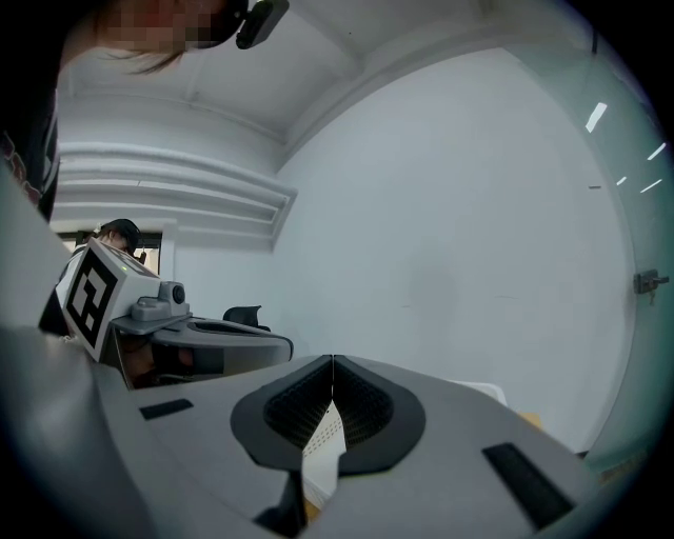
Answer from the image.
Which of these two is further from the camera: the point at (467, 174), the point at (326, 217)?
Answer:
point at (326, 217)
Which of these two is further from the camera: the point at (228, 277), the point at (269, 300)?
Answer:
point at (269, 300)
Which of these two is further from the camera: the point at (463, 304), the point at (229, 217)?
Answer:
point at (229, 217)
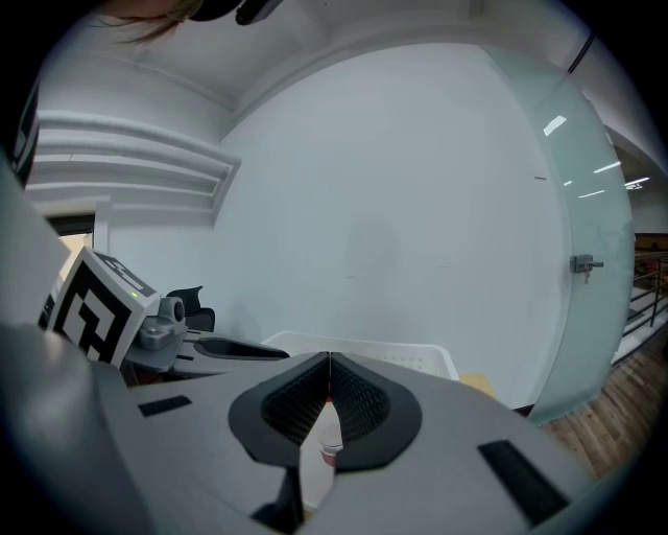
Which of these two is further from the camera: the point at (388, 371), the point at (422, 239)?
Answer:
point at (422, 239)
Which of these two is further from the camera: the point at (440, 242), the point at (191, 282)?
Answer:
point at (191, 282)
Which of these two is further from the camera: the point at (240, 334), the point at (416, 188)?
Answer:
point at (240, 334)
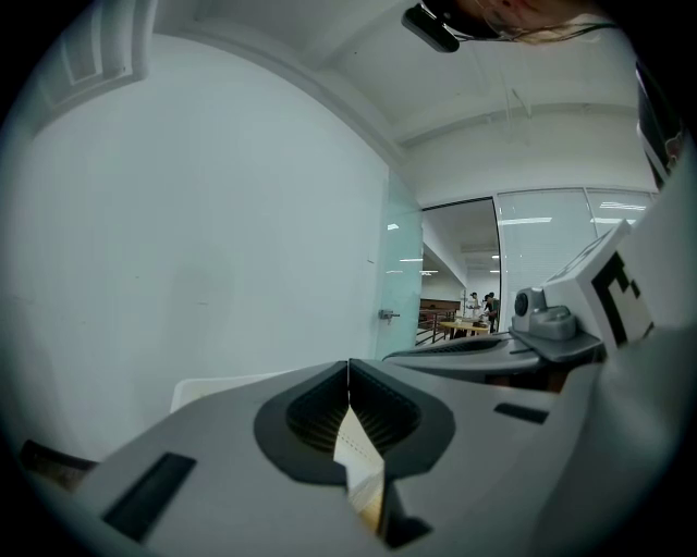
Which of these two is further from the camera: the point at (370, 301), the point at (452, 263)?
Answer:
point at (452, 263)
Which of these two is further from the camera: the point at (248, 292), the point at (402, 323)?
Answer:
point at (402, 323)
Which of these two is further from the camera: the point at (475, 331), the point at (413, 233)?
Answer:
point at (475, 331)
